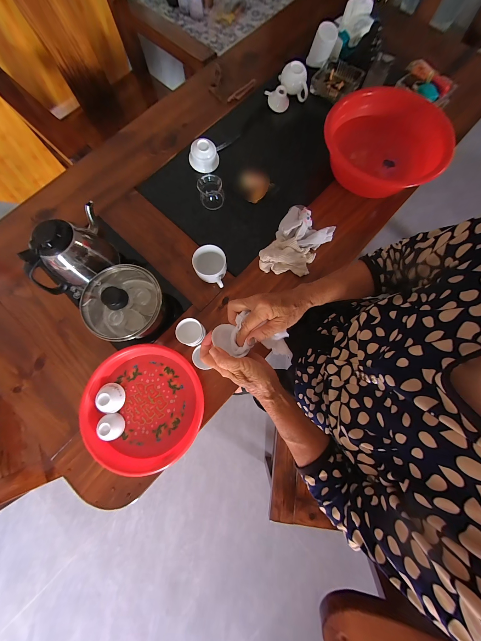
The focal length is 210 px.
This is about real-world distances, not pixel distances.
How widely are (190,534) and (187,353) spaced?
1101 millimetres

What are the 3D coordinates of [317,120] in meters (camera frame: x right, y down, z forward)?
(0.246, -0.639, 0.684)

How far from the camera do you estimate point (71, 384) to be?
1.627ft

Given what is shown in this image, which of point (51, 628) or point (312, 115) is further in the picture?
point (51, 628)

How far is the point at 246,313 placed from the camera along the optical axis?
332 mm

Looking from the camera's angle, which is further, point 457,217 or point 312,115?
point 457,217

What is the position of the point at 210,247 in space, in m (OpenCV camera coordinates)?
(-0.068, -0.167, 0.489)

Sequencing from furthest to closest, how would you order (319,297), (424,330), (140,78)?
(140,78) > (319,297) > (424,330)

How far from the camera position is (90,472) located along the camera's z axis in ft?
1.492

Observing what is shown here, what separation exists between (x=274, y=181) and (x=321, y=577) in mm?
1663

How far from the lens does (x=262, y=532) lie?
102.3 centimetres

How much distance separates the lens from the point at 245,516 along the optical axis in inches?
41.26

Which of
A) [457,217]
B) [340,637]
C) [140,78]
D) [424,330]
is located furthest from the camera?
[457,217]

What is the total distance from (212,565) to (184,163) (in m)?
1.643

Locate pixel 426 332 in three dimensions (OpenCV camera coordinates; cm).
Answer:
(18.6, 1.2, 21.4)

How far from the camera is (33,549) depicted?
104.0 centimetres

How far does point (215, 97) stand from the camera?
2.185 ft

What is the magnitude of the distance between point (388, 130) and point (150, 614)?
204.9 centimetres

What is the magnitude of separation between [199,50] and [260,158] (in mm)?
645

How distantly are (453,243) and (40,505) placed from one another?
1.856 metres

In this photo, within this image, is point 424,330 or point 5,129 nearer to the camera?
point 424,330

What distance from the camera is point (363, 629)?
44.0cm

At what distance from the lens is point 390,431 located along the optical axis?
0.744ft
